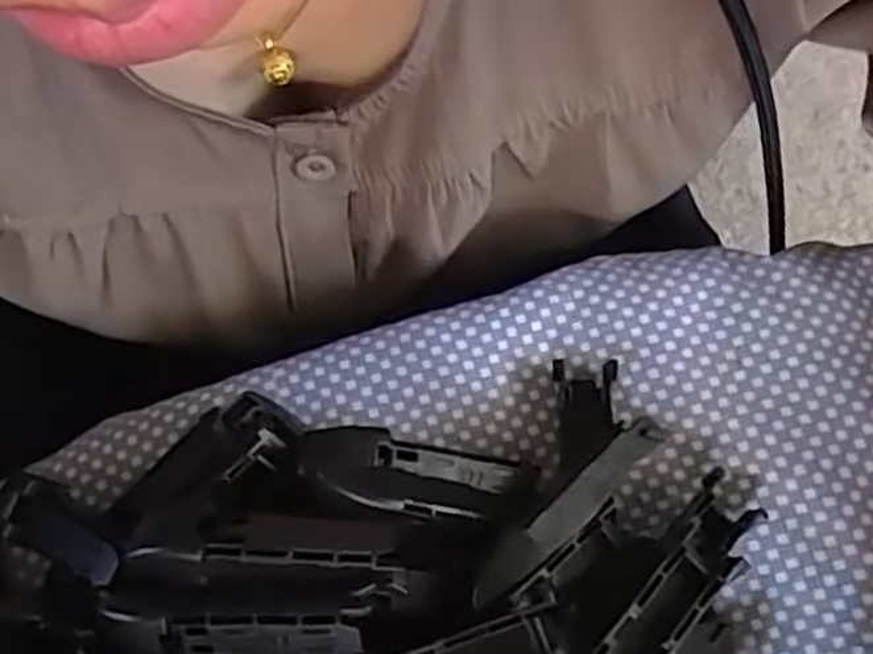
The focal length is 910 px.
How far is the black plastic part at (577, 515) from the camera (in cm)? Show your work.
Edges: (472, 596), (659, 433)
Actual span ≈ 6.3 cm
Span in pixels = √((659 − 472)² + (596 − 433)²) = 248 px
Distance from the camera = focal length × actual span / span in pixels = 910 × 6.3 / 248 = 23.1 cm
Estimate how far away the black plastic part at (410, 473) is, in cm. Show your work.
Edges: (300, 448), (516, 505)
Actual span ≈ 5.8 cm
Span in pixels = √((516 − 300)² + (505 − 448)²) = 223 px
Distance from the camera = focal length × actual span / span in pixels = 910 × 5.8 / 223 = 23.7 cm
